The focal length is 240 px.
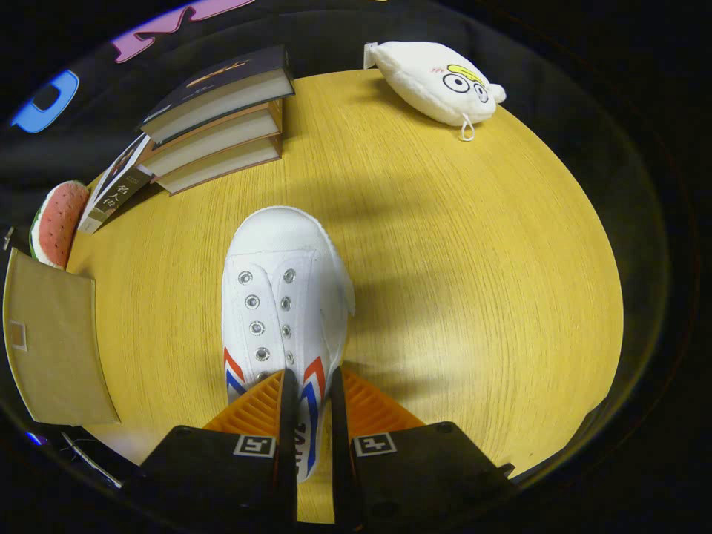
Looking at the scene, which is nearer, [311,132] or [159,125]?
[159,125]

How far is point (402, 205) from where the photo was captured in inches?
8.09

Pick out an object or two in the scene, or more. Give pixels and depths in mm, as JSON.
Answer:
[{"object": "desk", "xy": [464, 297], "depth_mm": 172}]

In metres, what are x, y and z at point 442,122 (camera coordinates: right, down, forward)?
(0.118, -0.207, 0.242)

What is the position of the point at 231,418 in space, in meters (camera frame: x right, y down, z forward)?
(-0.050, 0.075, 0.074)

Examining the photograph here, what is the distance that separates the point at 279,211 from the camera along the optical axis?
0.161 metres

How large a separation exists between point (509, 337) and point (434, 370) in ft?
0.220

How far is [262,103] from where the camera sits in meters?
0.172

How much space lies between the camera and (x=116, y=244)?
24.3 cm

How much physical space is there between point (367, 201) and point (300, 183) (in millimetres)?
73

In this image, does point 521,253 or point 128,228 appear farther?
point 128,228

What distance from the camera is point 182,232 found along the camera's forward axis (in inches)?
8.91

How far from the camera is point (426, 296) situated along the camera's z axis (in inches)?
6.90

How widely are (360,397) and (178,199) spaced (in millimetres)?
329

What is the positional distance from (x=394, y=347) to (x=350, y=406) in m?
0.076

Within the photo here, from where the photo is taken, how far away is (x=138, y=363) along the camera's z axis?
0.177 m

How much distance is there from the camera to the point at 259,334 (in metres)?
0.131

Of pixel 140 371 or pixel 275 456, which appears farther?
pixel 140 371
